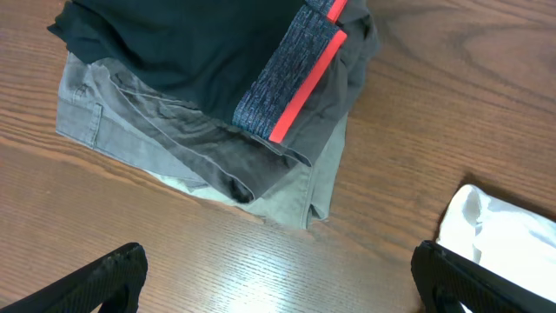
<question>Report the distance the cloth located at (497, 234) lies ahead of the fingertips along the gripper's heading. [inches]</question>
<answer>6.2</answer>
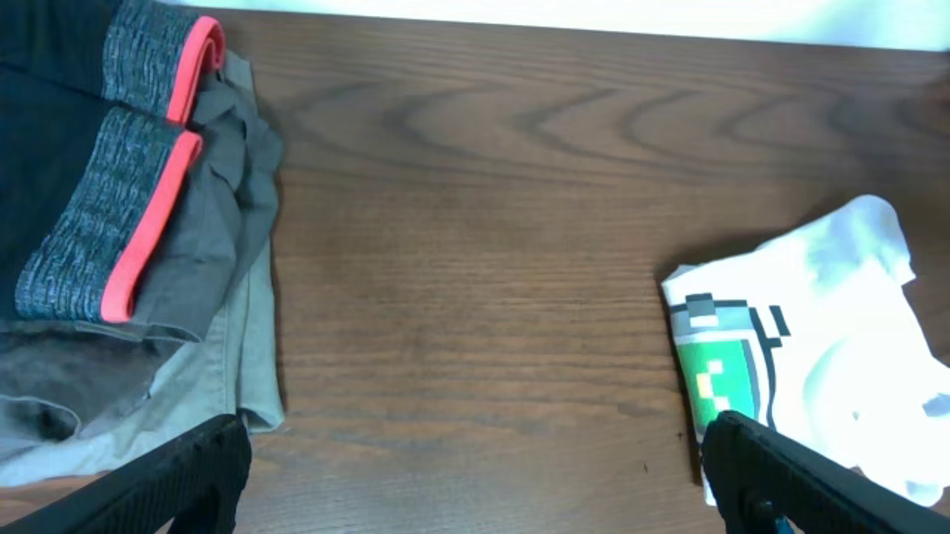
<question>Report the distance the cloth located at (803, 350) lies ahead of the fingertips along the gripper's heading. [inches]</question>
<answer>8.7</answer>
